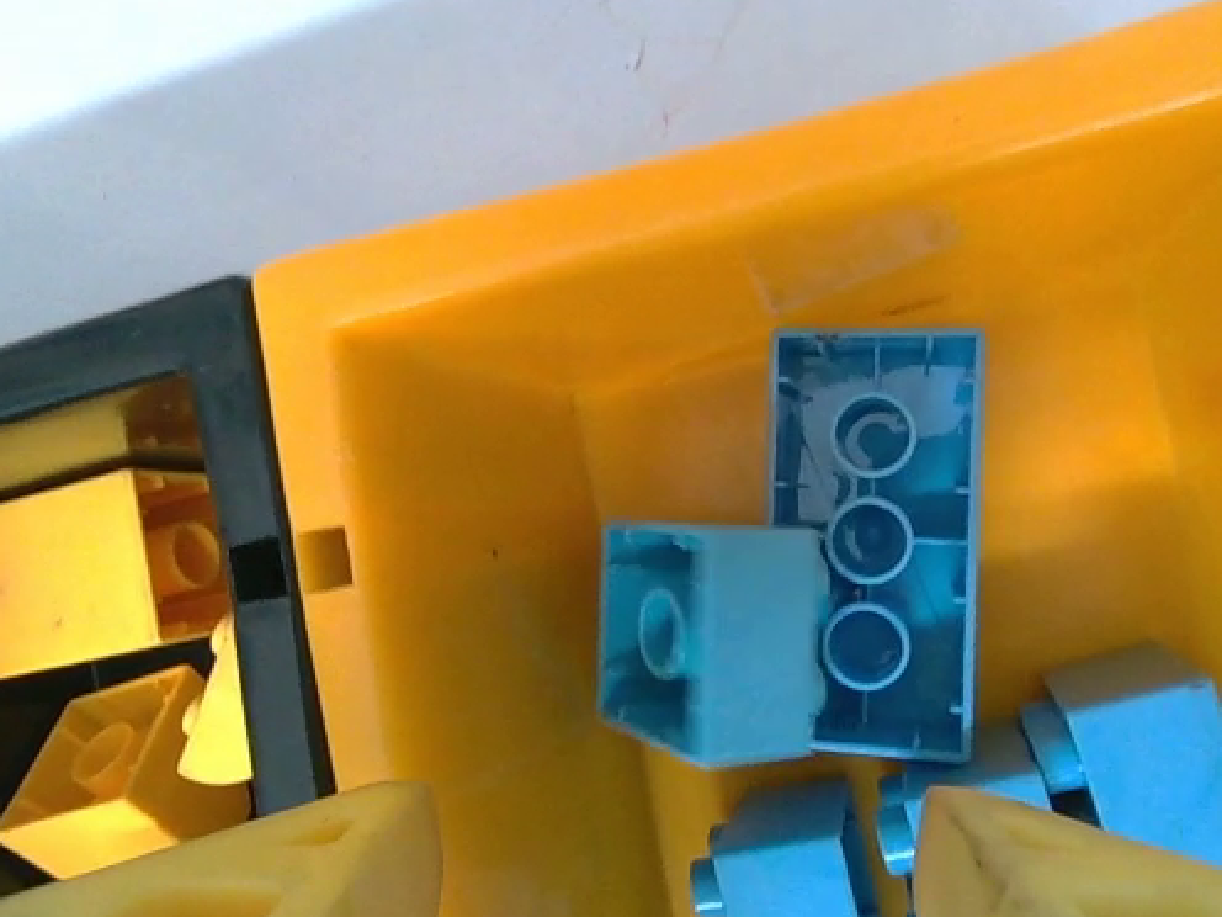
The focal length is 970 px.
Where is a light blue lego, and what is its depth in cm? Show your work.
Position in the image: (710, 676)
Opposite edges: (709, 765), (716, 529)
Size in pixels = sqrt((716 - 709)^2 + (765 - 529)^2) = 236 px
Real size: about 3.2 cm
Distance = focal length * real size / size in pixels = 970 * 3.2 / 236 = 13.2 cm
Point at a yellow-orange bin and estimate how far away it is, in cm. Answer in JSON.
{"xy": [1188, 215], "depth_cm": 12.3}
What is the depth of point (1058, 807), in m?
0.135
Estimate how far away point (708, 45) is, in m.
0.177
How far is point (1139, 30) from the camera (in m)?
0.091
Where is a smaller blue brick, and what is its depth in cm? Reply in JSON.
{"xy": [787, 881], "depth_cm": 13.9}
